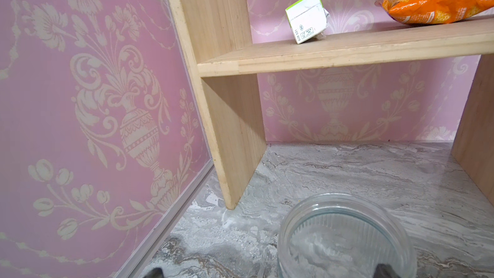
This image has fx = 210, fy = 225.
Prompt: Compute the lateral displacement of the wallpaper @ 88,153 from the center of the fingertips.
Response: 0.253 metres left

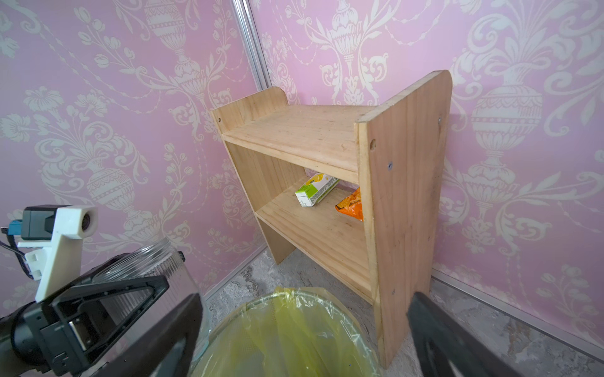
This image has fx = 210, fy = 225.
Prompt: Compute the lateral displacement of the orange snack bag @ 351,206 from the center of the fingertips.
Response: 0.102 metres right

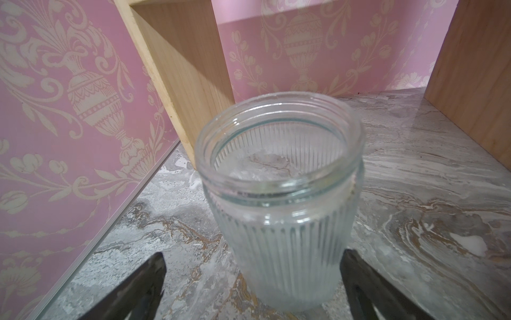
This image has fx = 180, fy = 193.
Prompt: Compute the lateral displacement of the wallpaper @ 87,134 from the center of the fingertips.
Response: 0.265 metres left

